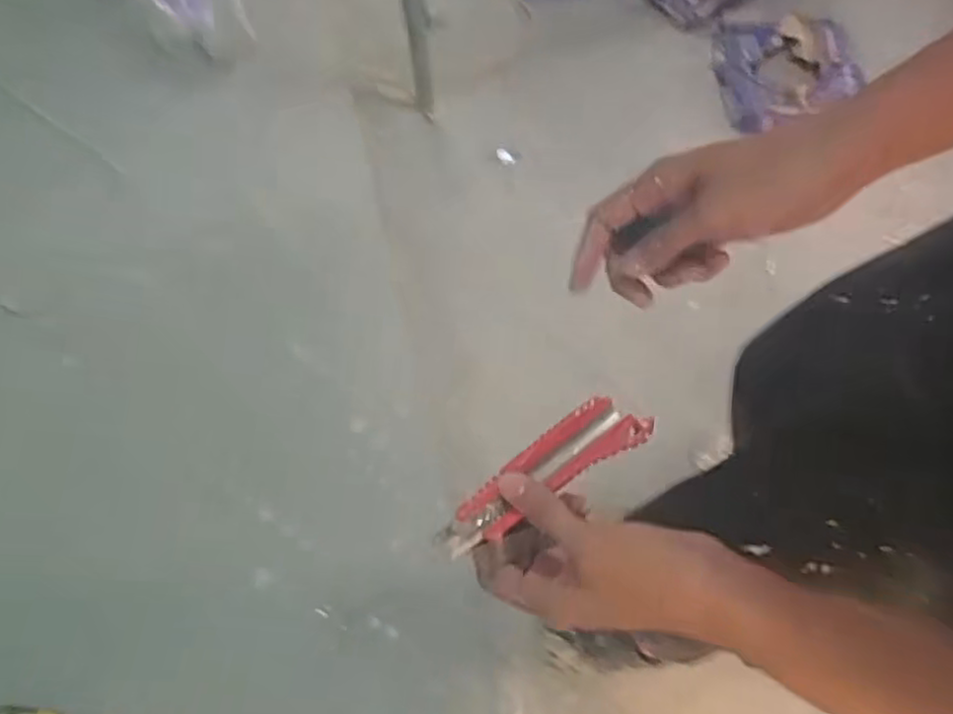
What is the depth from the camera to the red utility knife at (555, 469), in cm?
41.4
